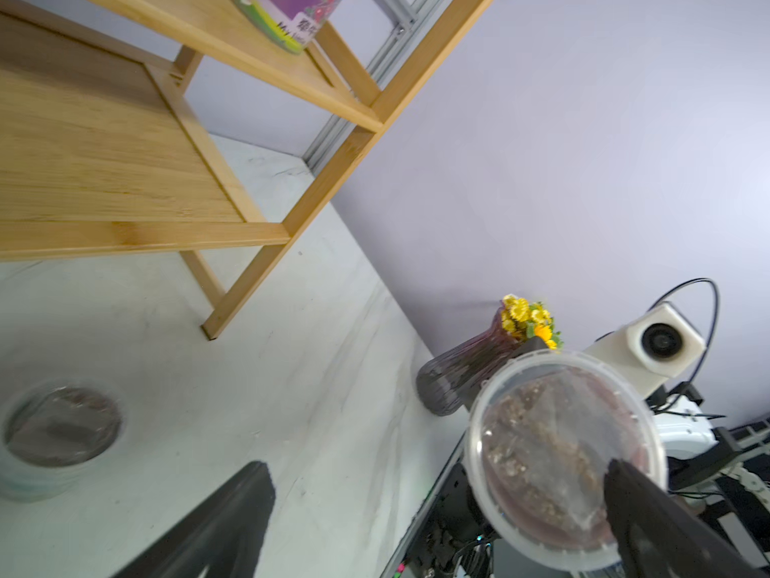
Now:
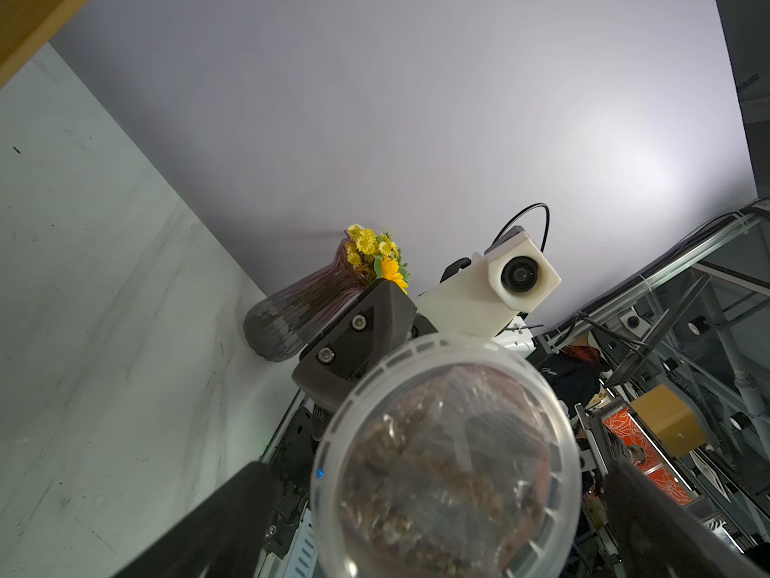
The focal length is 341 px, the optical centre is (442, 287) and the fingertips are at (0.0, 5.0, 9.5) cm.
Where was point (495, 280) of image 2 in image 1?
[634, 344]
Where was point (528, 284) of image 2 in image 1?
[670, 350]
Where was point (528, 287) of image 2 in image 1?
[670, 353]
